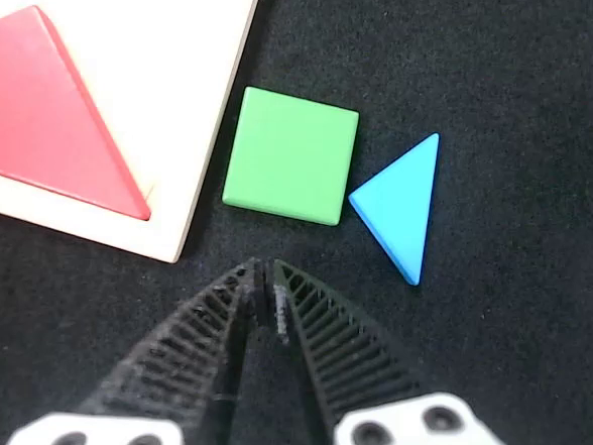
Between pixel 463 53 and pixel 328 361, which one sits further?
pixel 463 53

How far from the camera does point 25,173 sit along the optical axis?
0.135 metres

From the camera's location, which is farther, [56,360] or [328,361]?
[56,360]

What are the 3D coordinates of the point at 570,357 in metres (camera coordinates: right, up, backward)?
(0.094, -0.046, -0.157)

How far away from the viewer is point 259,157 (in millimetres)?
141

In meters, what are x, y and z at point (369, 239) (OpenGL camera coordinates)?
(0.024, -0.006, -0.152)

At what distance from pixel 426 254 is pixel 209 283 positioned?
2.86 inches

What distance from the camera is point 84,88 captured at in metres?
0.140

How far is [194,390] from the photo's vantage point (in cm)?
8.5

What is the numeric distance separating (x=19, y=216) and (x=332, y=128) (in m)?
0.098

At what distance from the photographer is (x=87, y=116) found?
0.449ft

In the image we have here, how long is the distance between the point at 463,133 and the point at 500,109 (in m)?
0.016

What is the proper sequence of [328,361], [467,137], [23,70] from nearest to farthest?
[328,361] < [23,70] < [467,137]

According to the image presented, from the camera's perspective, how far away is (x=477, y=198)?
156mm

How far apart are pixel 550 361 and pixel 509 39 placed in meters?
0.112

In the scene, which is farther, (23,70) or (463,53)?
(463,53)

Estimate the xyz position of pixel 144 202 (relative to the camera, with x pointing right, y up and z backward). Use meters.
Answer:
(-0.047, 0.006, -0.141)

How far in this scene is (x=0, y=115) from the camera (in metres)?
0.134

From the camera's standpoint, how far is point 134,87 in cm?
14.6

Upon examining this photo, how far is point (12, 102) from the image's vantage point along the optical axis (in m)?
0.134

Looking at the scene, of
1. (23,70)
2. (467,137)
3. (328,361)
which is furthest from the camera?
(467,137)

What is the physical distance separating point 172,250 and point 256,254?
2.6cm
